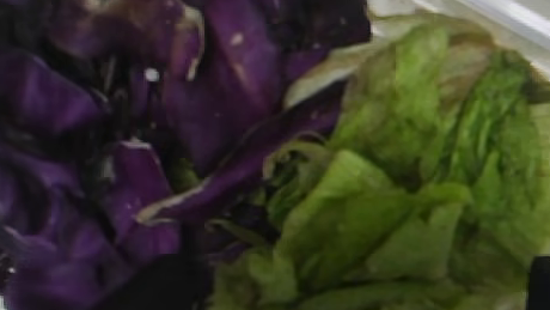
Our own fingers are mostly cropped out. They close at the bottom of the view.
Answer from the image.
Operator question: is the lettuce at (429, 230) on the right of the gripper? Yes.
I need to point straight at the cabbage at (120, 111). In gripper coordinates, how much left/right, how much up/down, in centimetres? Move the gripper 5.9 centimetres left and 2.8 centimetres up.
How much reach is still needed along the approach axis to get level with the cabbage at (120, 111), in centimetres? 3.9 centimetres.
